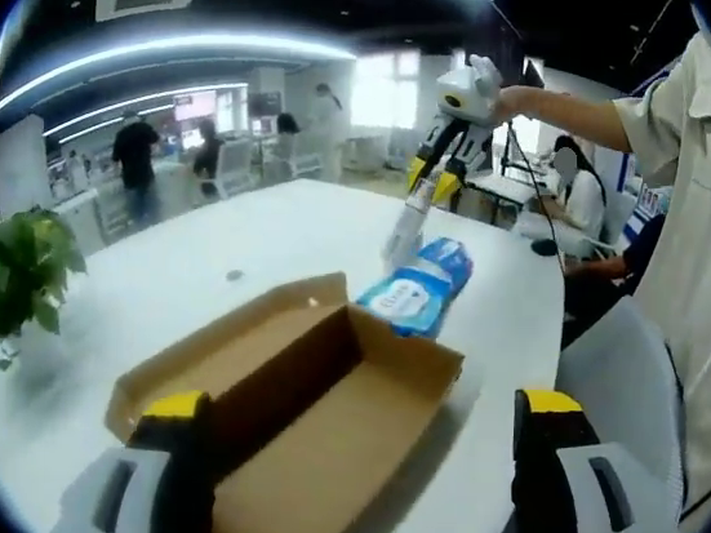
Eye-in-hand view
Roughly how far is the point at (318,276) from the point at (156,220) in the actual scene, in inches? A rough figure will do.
Around 110 inches
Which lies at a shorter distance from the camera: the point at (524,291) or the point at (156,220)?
The point at (524,291)
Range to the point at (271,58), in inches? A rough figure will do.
Around 157 inches
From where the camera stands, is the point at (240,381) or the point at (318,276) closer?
The point at (240,381)
